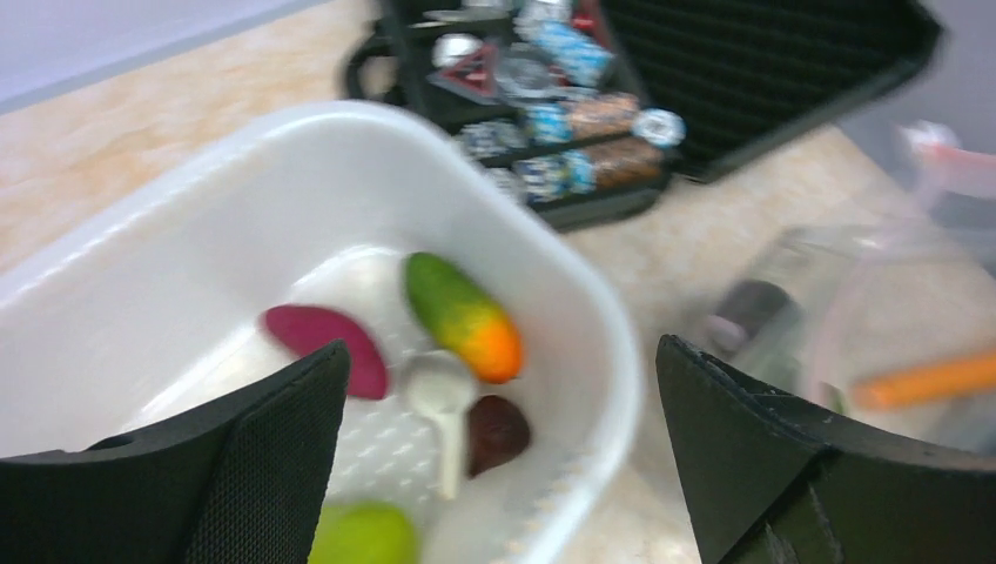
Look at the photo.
how far forward along the tool axis is the white tub at (284, 220) relative to the finger tips
18.0 cm
Looking at the image, does the white tub at (284, 220) sit to the right of the end effector?
no
